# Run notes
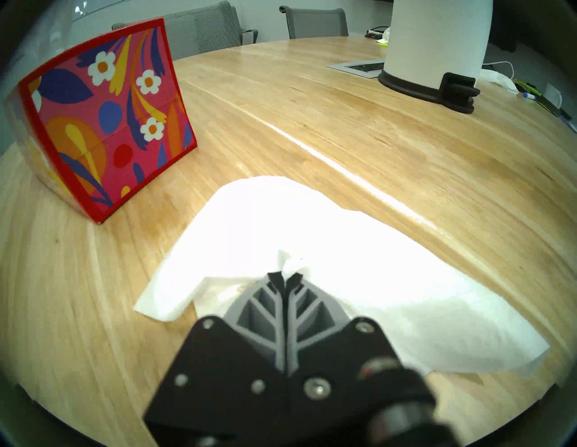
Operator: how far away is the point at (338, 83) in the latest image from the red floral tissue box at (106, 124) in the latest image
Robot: 36.0 cm or so.
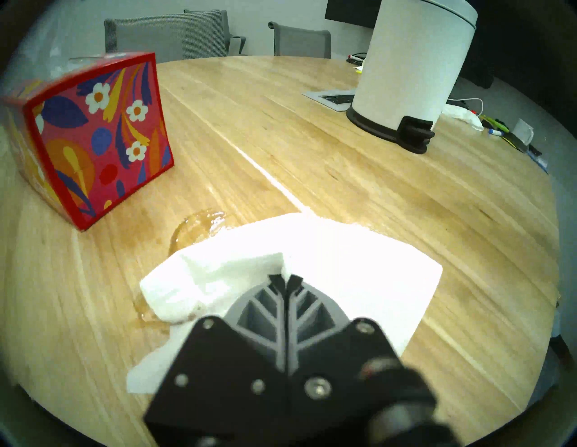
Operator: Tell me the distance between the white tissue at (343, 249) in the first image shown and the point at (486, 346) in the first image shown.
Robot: About 9.4 cm.
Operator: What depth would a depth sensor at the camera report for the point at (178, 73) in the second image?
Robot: It's 52.2 cm away.
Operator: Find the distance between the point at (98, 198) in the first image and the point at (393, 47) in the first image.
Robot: Somewhere around 45.4 cm.
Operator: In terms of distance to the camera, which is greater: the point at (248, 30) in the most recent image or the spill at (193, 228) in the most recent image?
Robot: The point at (248, 30) in the most recent image is further.
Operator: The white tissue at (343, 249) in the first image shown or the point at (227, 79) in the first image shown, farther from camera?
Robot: Probably the point at (227, 79) in the first image shown.
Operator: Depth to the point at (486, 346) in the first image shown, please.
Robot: Depth: 9.1 cm.
